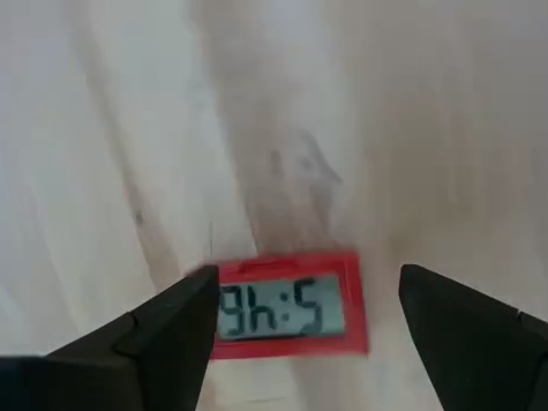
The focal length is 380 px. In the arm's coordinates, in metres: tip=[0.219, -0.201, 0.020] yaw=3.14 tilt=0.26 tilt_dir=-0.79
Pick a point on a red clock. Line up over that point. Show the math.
Red clock: at (287, 306)
Where the gripper would land: (314, 253)
Gap right in the image ≈ -0.009 m
Gap up in the image ≈ -0.021 m
Image right, in the arm's axes = (cos(yaw), sin(yaw)) = (cos(3.14), sin(3.14)) = (-1.000, 0.002)
Image up, in the arm's axes = (-sin(yaw), cos(yaw)) = (-0.002, -1.000)
Move = gap right × image right + gap up × image up = -0.009 × (-1.000, 0.002) + (-0.021) × (-0.002, -1.000) = (0.009, 0.021) m
New position = tip + move = (0.219, -0.201) + (0.009, 0.021) = (0.228, -0.180) m
Distance to move = √(0.009² + 0.021²) = 0.023 m
Lined up to begin with (within 0.02 m)? 0.023 ≥ 0.02, so no
